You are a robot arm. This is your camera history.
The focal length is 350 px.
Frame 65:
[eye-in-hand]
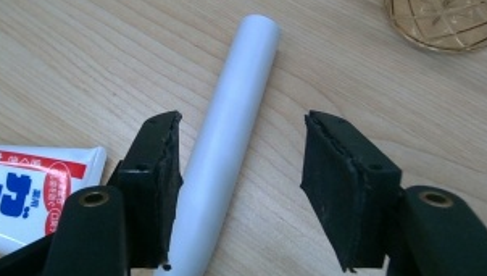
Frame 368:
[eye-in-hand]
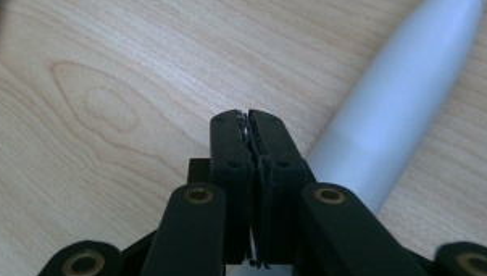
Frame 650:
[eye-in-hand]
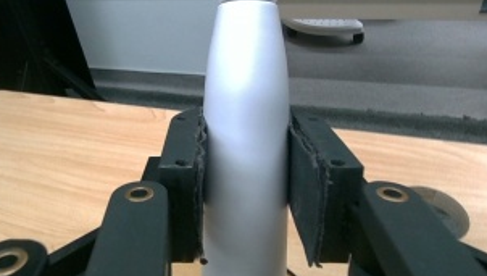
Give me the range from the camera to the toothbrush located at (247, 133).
91 mm

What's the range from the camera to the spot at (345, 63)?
1526 mm

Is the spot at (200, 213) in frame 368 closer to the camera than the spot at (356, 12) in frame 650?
yes

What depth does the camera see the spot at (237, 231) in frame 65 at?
169 mm

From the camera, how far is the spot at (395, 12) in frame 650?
1116 mm

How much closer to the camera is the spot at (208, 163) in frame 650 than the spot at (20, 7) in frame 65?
139 mm

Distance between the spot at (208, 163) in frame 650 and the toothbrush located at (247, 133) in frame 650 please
14 mm

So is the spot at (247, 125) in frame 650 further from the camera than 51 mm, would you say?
yes

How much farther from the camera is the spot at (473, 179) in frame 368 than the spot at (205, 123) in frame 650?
24 mm

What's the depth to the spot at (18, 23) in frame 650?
1164 mm

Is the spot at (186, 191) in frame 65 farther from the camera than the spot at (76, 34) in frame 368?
yes

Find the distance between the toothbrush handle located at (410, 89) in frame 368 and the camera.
119 mm

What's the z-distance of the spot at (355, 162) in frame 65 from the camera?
77 mm

